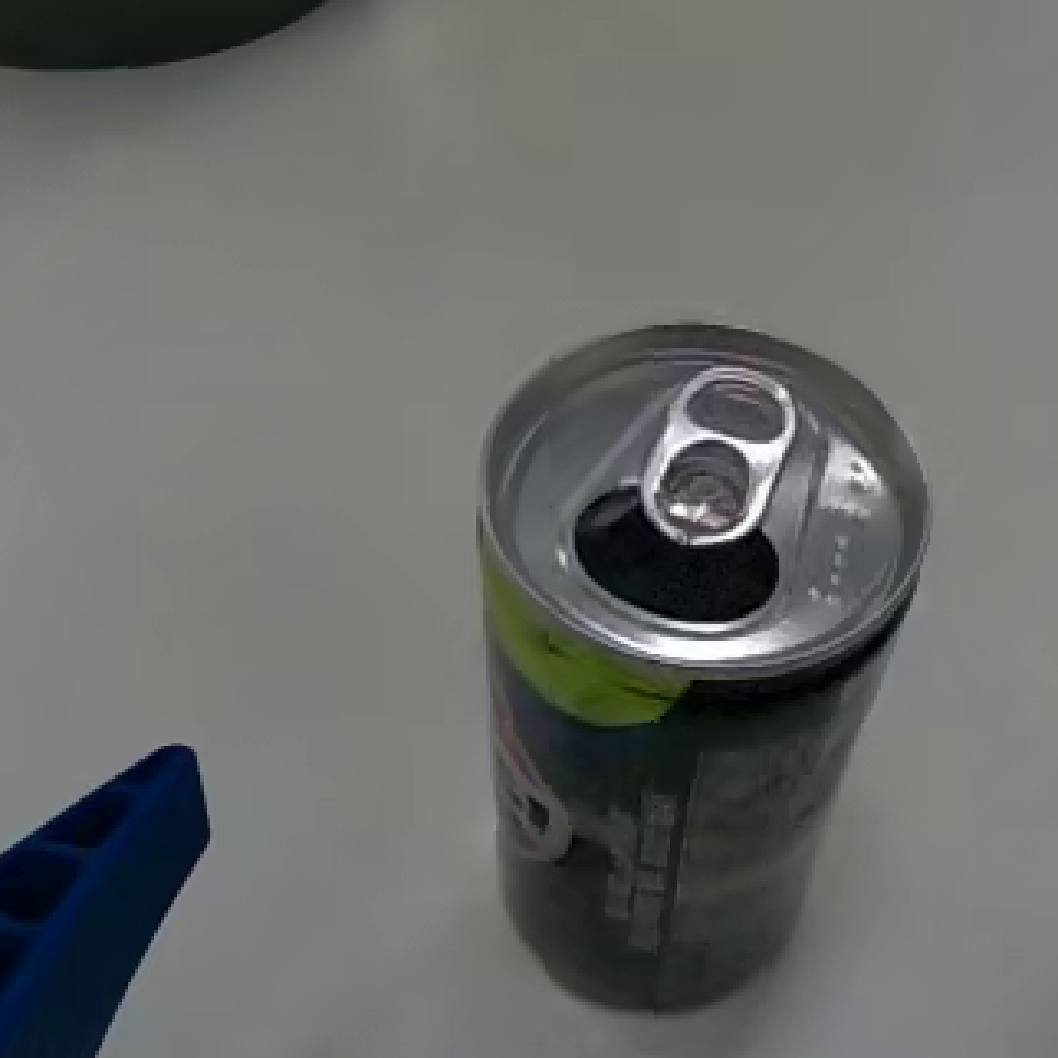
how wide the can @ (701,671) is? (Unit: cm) 4.8 centimetres.
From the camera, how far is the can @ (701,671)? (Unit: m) 0.135 metres.
